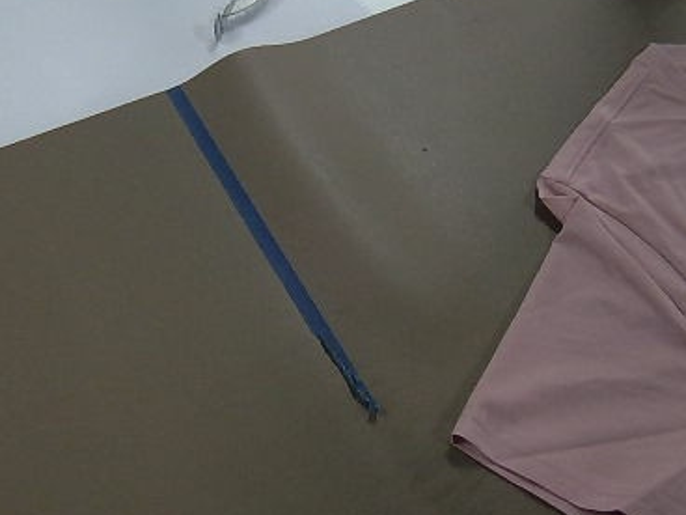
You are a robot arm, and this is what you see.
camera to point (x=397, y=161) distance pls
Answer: About 54 cm
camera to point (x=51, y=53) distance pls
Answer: About 70 cm
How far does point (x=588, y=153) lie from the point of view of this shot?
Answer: About 56 cm
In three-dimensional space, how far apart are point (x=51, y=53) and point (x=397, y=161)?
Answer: About 33 cm
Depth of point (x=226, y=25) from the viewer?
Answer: About 73 cm
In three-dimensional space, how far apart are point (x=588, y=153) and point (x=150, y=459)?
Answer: About 33 cm
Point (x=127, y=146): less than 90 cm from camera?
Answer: Yes
